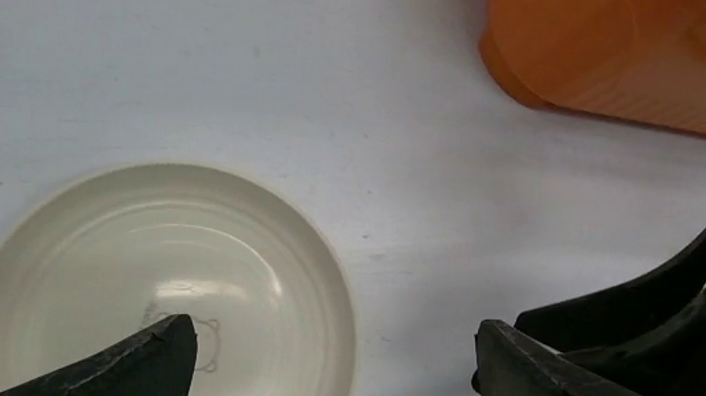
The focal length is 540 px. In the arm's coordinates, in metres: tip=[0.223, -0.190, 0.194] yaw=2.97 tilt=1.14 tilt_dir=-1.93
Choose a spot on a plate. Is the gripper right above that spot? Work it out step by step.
Plate: pixel (146, 243)
Going straight down, the gripper lands at: (230, 361)
Gap right in the picture ~ -0.051 m
Gap up in the picture ~ 0.064 m
Picture right, in the arm's axes = (cos(yaw), sin(yaw)) = (cos(2.97), sin(2.97)) = (-0.985, 0.171)
Picture up, in the arm's axes = (-sin(yaw), cos(yaw)) = (-0.171, -0.985)
Move = gap right * picture right + gap up * picture up = -0.051 * (-0.985, 0.171) + 0.064 * (-0.171, -0.985) = (0.039, -0.072) m
Goal = tip + move = (0.223, -0.190) + (0.039, -0.072) = (0.262, -0.262) m
Distance to move = sqrt(0.039**2 + (-0.072)**2) = 0.082 m
Lined up (within 0.02 m)? 0.082 >= 0.02, so no
